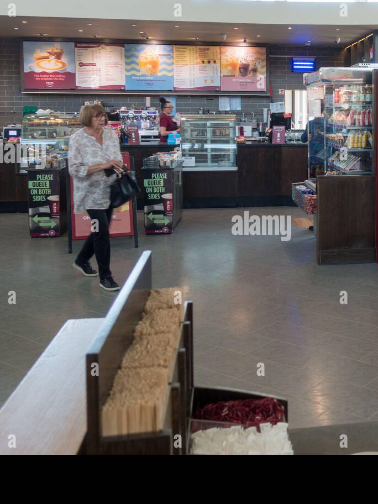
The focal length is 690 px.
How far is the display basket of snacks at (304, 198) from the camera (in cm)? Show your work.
Opposite edges: (305, 181), (305, 213)
Real size ≈ 38.4 cm
Apparent size = 213 - 181 = 32 px
Depth = focal length · real size / apparent size = 690 · 38.4 / 32 = 828.0 cm
